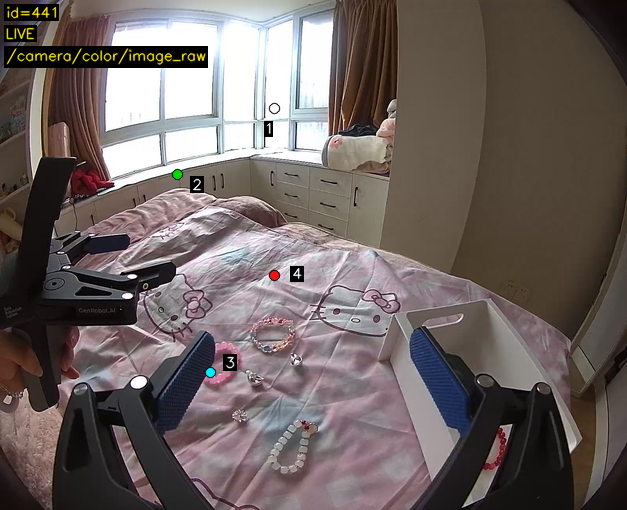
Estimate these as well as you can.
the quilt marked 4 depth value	53 cm
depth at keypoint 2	155 cm
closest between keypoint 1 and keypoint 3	keypoint 3
